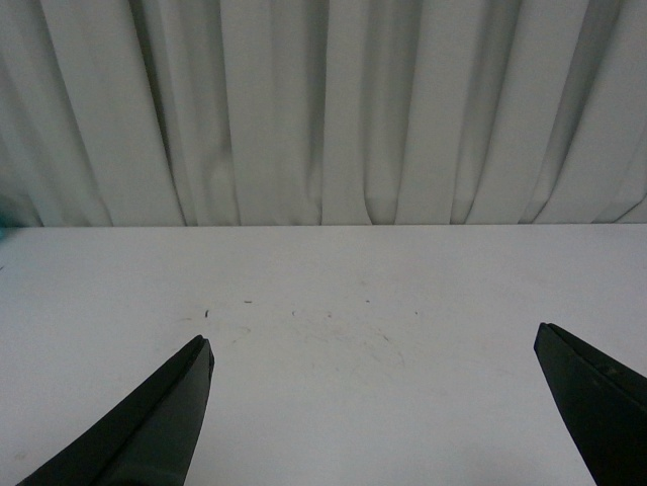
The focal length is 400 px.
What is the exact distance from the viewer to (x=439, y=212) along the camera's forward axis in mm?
639

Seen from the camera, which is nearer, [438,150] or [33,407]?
[33,407]

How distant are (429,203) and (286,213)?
22.5 centimetres

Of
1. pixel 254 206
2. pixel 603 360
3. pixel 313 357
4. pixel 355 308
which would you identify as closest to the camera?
pixel 603 360

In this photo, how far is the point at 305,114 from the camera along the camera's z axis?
1.854 ft

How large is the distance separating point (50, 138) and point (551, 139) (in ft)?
2.42

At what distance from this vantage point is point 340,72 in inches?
20.59

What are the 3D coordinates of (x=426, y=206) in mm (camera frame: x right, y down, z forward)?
(161, -66, 634)

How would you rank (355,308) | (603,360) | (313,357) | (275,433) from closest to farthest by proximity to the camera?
(603,360), (275,433), (313,357), (355,308)

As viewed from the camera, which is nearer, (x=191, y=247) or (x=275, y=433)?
(x=275, y=433)

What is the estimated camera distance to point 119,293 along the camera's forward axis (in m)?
0.56

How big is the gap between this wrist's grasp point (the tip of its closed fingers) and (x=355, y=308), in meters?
0.42

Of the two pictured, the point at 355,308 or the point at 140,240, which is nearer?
the point at 355,308

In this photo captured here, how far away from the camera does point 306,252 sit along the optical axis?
647 millimetres

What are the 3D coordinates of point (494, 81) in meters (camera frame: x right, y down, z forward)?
(0.235, -0.228, 0.549)

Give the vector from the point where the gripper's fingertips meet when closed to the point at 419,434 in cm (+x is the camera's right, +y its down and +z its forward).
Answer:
(7.8, 14.6, 26.1)

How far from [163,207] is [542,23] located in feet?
1.92

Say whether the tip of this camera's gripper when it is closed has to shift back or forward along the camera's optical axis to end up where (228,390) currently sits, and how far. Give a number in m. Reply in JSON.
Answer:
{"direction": "forward", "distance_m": 0.306}

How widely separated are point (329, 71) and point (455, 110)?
0.600 feet

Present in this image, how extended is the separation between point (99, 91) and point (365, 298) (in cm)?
45.2

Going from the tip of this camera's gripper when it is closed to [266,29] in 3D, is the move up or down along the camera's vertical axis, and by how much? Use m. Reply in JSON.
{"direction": "up", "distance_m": 0.293}

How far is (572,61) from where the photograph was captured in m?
0.53

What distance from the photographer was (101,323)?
1.629 feet

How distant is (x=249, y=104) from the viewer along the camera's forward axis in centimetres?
54.8

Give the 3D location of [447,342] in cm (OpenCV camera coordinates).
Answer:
(14.2, 10.9, 46.1)

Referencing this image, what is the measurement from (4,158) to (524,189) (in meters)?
0.79

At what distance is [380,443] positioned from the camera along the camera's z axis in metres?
0.35
